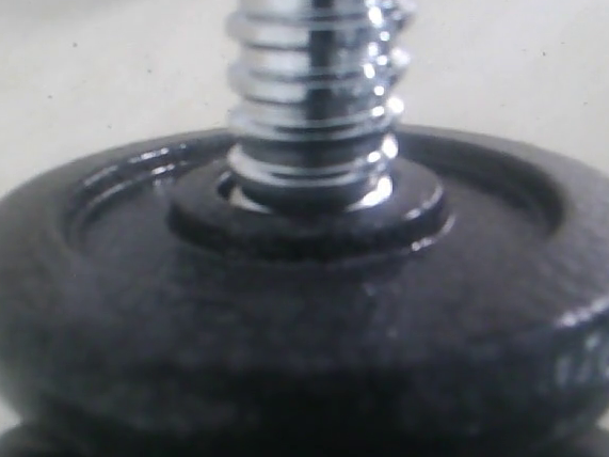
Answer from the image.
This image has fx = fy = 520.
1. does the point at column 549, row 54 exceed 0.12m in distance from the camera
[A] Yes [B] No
A
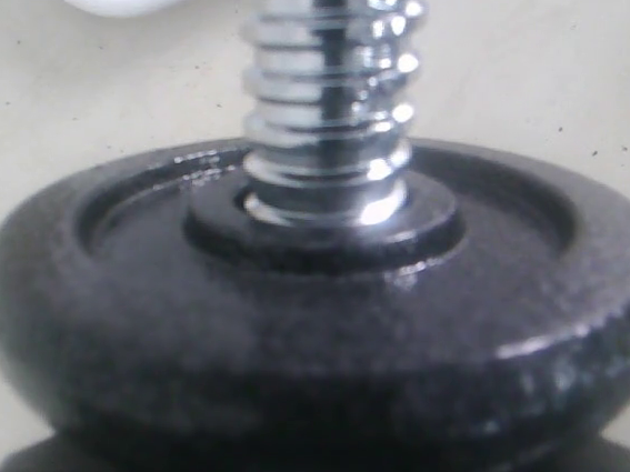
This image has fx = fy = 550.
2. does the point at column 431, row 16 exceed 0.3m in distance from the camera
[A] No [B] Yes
A
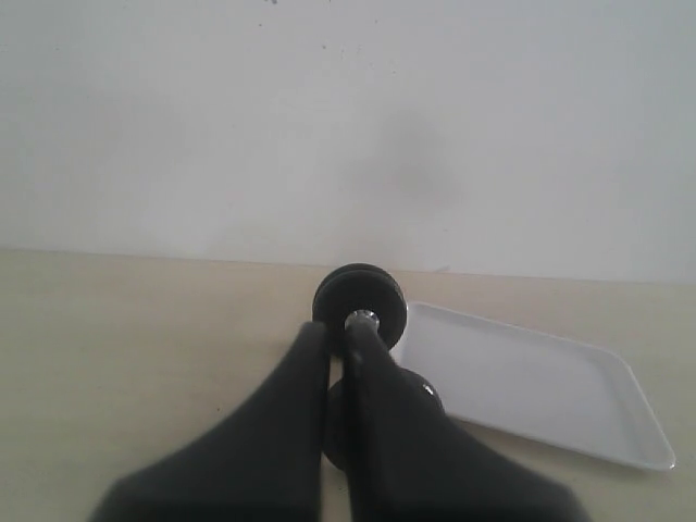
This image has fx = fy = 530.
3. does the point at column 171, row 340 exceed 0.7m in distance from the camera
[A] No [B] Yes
A
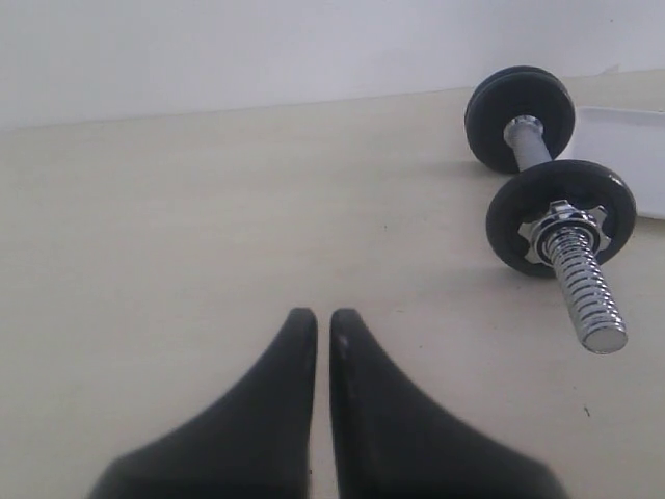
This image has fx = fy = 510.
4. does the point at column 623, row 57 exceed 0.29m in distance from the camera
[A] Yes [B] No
A
